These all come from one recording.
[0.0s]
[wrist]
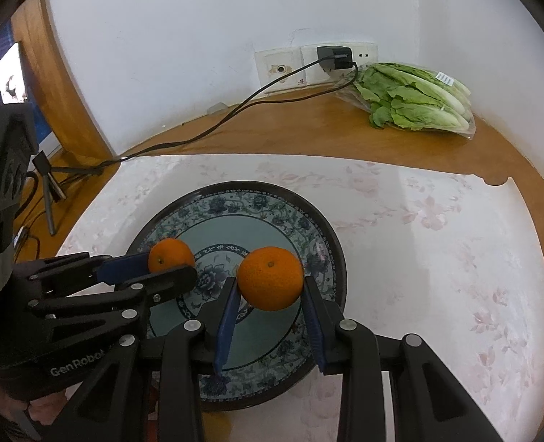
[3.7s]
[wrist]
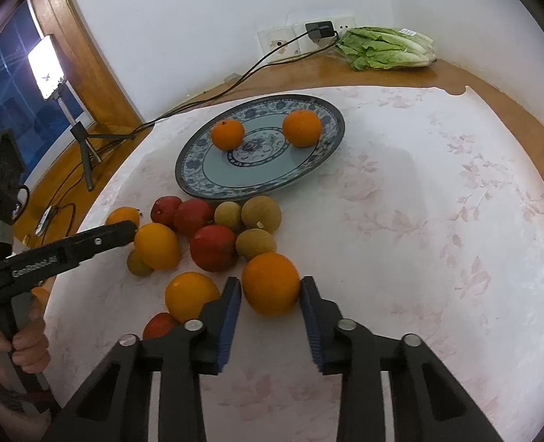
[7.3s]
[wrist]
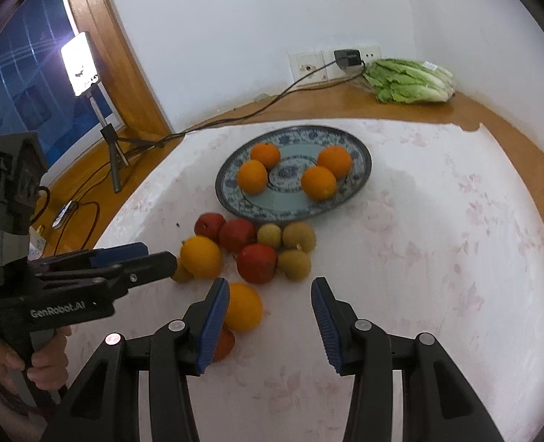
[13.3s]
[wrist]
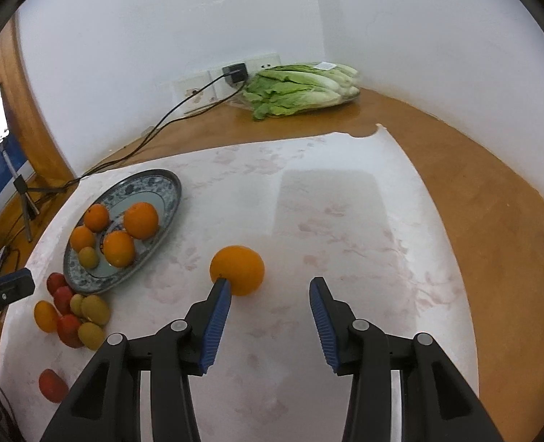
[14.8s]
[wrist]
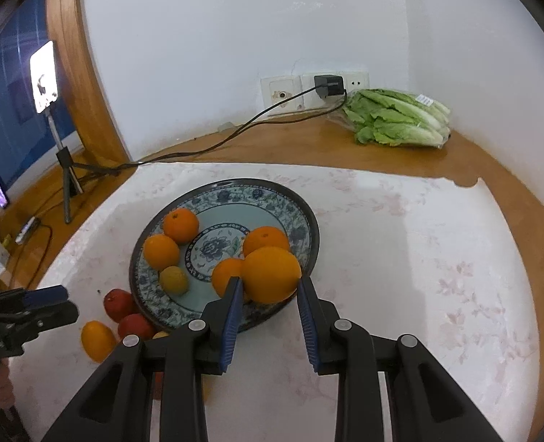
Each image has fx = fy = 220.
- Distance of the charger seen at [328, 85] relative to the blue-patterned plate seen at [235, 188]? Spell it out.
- Thirty centimetres
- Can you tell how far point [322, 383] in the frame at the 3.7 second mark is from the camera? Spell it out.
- Nine centimetres
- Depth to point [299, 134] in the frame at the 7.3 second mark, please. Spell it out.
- Thirty centimetres
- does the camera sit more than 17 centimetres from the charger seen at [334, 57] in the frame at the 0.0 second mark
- Yep
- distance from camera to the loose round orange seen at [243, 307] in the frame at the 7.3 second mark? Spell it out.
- Fourteen centimetres
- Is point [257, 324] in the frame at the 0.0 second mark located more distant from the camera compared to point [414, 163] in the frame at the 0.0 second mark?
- Nope
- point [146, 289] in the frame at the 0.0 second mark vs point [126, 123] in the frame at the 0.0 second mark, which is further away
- Point [126, 123] in the frame at the 0.0 second mark
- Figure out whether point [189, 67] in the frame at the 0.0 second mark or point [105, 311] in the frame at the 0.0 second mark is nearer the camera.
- Point [105, 311] in the frame at the 0.0 second mark
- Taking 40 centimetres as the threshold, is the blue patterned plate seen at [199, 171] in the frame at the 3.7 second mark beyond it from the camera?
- Nope
